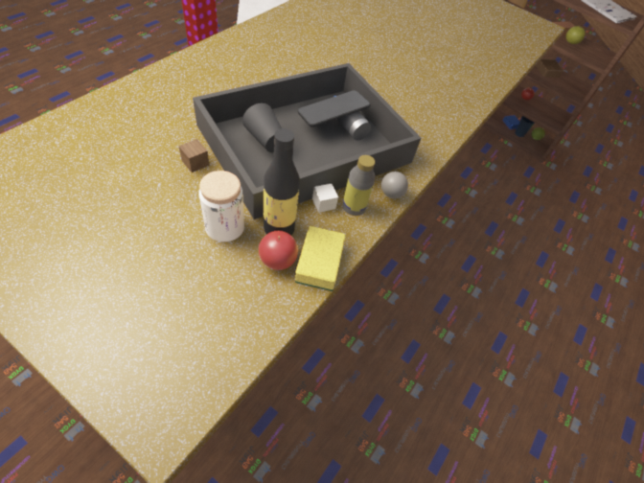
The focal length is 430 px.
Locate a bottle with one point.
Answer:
(359, 186)

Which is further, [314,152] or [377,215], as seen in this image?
[314,152]

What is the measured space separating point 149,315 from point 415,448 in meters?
1.061

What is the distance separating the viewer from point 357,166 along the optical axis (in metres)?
0.789

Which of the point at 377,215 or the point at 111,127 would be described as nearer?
the point at 377,215

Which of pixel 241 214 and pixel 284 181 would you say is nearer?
pixel 284 181

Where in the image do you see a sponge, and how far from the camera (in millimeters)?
(320,259), 758 millimeters

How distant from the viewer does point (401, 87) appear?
1159 mm

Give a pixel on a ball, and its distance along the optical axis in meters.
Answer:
(394, 185), 0.870 meters

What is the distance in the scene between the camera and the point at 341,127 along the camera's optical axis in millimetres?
1026

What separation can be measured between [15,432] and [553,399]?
1774 mm

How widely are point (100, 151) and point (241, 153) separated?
284mm

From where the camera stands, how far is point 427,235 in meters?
1.919

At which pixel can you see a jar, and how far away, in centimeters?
[222, 205], 71.6 centimeters

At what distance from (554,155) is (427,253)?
1.123m

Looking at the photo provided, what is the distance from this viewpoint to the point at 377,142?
3.315 ft

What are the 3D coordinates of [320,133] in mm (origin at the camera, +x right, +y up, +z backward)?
(-3, 255, -1004)

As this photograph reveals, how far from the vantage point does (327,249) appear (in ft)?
2.531

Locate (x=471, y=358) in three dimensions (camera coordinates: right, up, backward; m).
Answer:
(0.564, -0.443, -1.591)

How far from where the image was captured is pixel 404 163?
97.2 cm

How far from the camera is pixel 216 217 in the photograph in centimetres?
73.5
